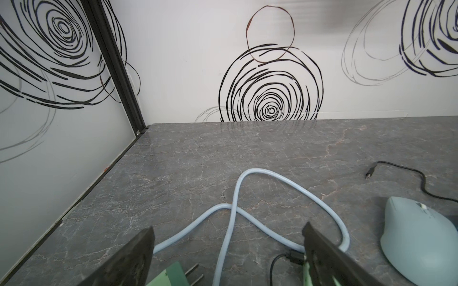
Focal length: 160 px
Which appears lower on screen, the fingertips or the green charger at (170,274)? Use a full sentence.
In the camera image, the green charger at (170,274) appears lower than the fingertips.

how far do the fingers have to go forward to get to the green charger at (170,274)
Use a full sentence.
To be level with the green charger at (170,274), the gripper must still advance 1.1 in.

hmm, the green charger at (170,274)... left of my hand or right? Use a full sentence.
From the hand's current position, the green charger at (170,274) is to the left.

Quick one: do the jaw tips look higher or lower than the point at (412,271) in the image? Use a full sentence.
The jaw tips are higher in the image.

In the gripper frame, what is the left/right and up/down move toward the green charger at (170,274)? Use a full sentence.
The in-plane displacement from the gripper axis to the green charger at (170,274) amounts to 2.3 in to the left and 3.8 in down.

